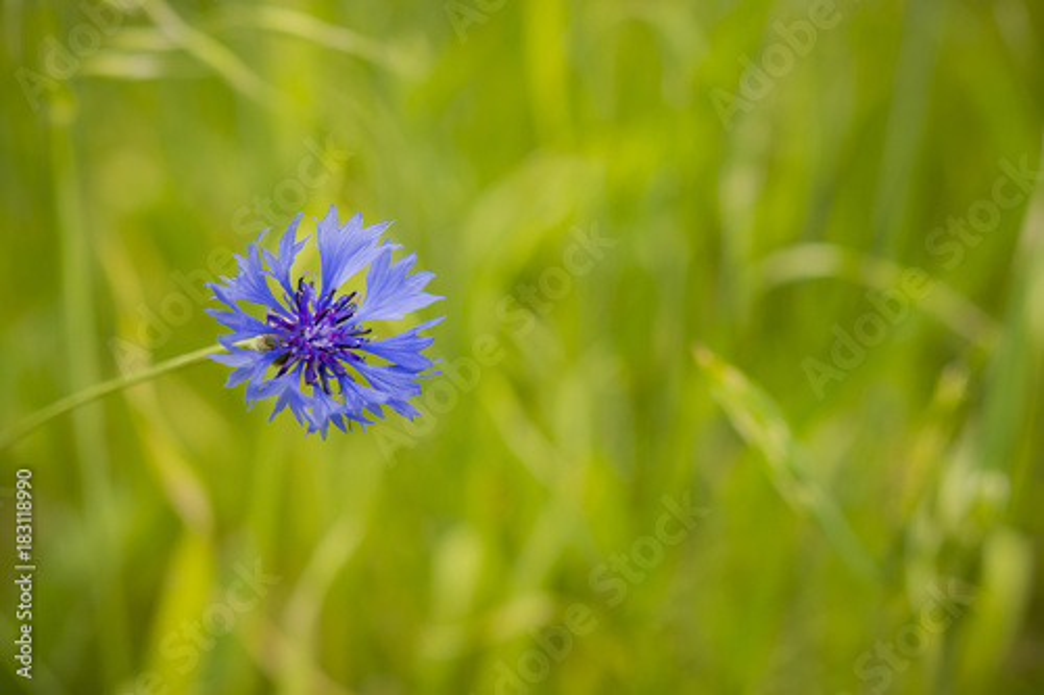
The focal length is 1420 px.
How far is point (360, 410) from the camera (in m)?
0.228
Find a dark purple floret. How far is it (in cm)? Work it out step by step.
Location: (318, 334)
Edges: (310, 282), (326, 393)
Span in pixels = sqrt((326 - 310)^2 + (393 - 282)^2) = 112 px
Actual span ≈ 1.9 cm
Distance from the camera = focal length * actual span / span in pixels = 1420 * 1.9 / 112 = 24.1 cm
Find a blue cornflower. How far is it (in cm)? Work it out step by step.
Location: (326, 326)
Edges: (207, 284), (433, 362)
Span in pixels = sqrt((433 - 207)^2 + (362 - 284)^2) = 239 px
Actual span ≈ 3.8 cm
Distance from the camera = focal length * actual span / span in pixels = 1420 * 3.8 / 239 = 22.6 cm
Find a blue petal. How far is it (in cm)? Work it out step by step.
Location: (285, 255)
Edges: (278, 282), (297, 213)
Span in pixels = sqrt((297 - 278)^2 + (282 - 213)^2) = 72 px
Actual span ≈ 1.1 cm
Distance from the camera = focal length * actual span / span in pixels = 1420 * 1.1 / 72 = 21.7 cm
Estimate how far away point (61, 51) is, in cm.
30.7
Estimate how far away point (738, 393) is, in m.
0.310
